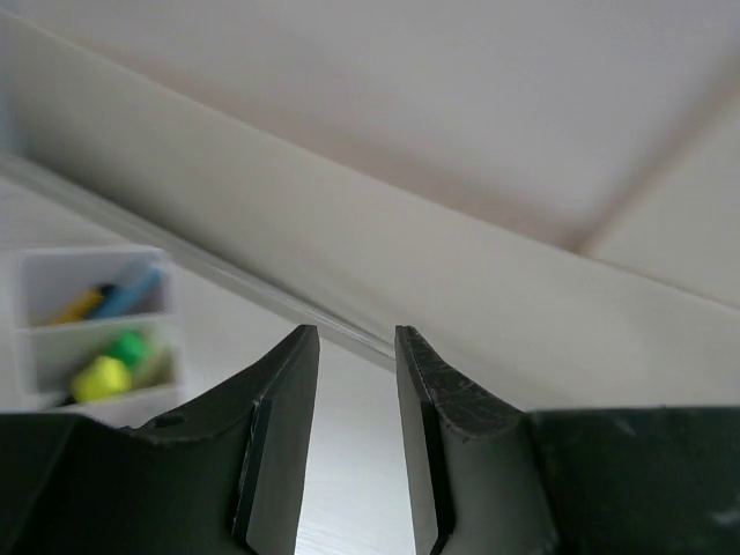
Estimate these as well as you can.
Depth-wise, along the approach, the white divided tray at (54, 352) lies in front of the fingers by 3.2 inches.
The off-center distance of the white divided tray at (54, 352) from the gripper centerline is 8.6 inches left.
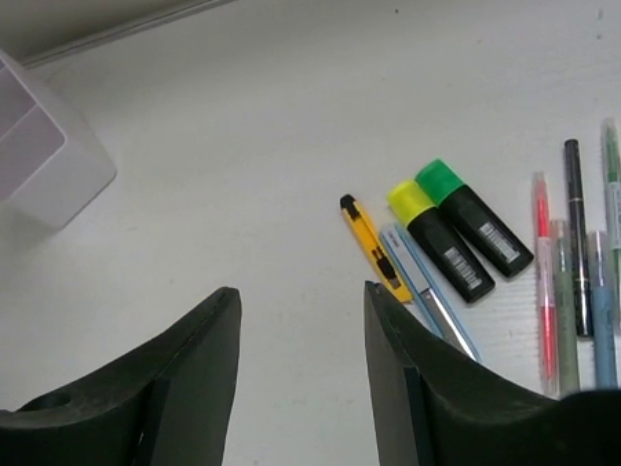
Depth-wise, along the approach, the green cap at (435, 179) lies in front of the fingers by 8.1 inches.
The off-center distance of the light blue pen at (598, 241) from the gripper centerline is 7.4 inches right.
